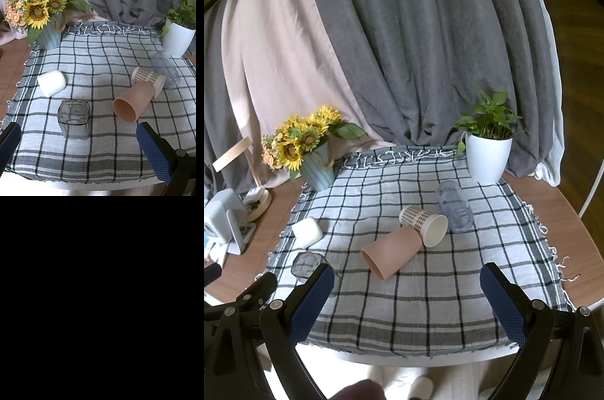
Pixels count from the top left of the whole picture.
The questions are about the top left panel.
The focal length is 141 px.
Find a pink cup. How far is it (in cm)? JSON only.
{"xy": [132, 102], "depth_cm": 29.7}
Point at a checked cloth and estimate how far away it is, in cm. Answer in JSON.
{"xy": [103, 55], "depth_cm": 53.0}
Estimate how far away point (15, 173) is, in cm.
27.5
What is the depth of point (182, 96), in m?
0.371
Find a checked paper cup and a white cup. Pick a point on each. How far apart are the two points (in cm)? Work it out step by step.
Checked paper cup: pixel (149, 80), depth: about 36.1 cm
White cup: pixel (51, 83), depth: about 38.5 cm
Difference across the image: about 27.2 cm
Depth difference = 38.5 - 36.1 = 2.4 cm
Straight-line distance = sqrt(difference across the image^2 + depth difference^2) = sqrt(27.2^2 + 2.4^2) = 27.3 cm
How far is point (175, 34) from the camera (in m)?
0.435
